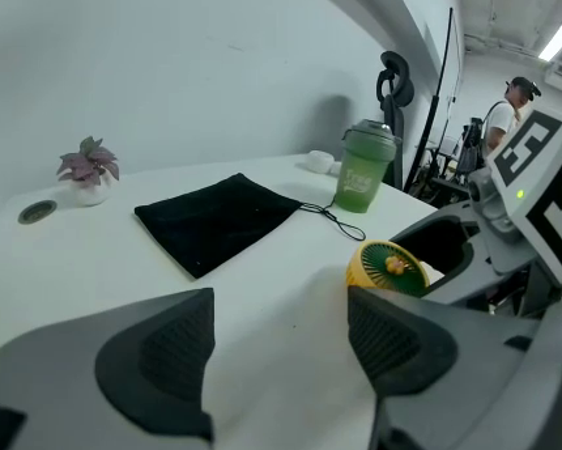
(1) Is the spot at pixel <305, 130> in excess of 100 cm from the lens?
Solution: no
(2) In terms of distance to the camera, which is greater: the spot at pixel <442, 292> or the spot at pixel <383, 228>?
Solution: spot at pixel <383, 228>
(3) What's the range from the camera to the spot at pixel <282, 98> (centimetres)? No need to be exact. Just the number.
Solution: 55
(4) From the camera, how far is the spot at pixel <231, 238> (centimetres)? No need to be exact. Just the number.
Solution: 23
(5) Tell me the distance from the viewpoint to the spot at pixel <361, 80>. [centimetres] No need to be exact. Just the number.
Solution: 74
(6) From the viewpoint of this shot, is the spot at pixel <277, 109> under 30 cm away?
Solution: no
